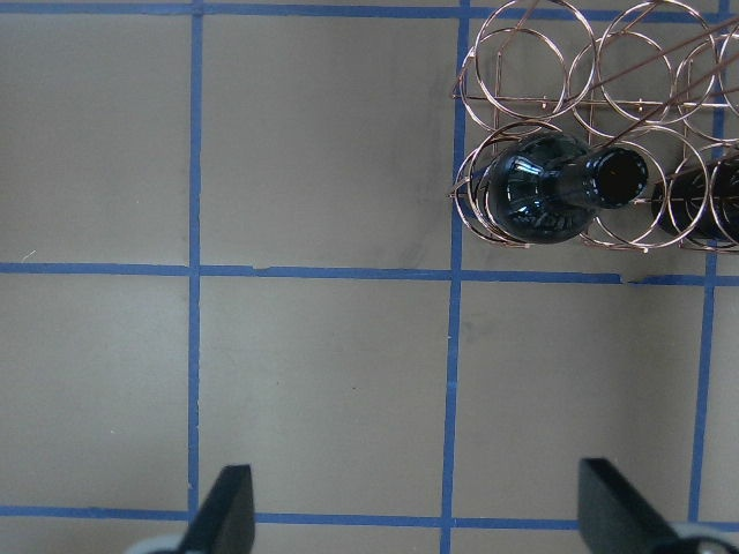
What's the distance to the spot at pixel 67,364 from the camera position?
0.508 meters
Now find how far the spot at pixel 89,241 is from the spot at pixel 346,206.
0.244 meters
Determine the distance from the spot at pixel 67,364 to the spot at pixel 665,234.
0.577 meters
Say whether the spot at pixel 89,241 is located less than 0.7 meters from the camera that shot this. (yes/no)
yes
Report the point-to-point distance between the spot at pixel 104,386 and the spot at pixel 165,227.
0.164 meters
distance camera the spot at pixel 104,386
0.510 meters
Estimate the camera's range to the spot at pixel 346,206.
0.496 meters
